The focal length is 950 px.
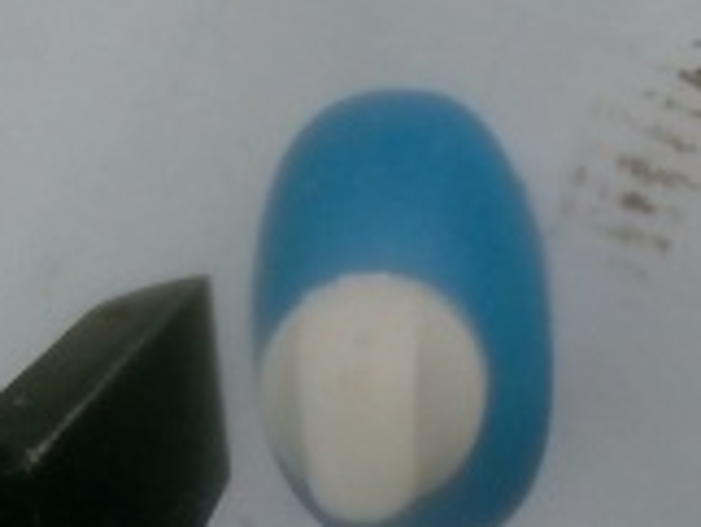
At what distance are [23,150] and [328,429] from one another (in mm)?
252

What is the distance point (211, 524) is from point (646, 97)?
21.1 cm

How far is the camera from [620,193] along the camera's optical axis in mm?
308

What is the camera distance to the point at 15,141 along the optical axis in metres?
0.349

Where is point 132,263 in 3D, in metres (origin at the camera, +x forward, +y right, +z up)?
(0.342, -0.074, 0.000)

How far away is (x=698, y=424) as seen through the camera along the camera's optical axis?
30.5 cm

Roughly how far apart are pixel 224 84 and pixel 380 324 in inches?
8.54

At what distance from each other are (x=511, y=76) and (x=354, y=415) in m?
0.210

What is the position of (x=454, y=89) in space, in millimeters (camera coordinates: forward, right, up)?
(317, 36, 58)

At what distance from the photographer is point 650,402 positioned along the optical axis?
308mm

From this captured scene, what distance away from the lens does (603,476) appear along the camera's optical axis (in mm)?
312

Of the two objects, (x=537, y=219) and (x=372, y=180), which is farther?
(x=537, y=219)

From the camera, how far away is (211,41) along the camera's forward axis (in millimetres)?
334

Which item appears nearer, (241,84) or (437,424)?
(437,424)

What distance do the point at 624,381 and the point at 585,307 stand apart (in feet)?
0.093

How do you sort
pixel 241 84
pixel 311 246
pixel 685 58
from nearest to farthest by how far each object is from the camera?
1. pixel 311 246
2. pixel 685 58
3. pixel 241 84

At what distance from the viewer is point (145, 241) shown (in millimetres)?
341

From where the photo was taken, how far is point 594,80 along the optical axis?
308 millimetres

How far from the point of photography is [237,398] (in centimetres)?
33.5

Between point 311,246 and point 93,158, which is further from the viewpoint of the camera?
point 93,158

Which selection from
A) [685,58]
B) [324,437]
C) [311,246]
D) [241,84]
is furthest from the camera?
[241,84]

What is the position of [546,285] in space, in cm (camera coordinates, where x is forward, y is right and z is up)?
(31.3, 6.6, -0.7)

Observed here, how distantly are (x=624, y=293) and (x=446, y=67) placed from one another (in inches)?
3.80
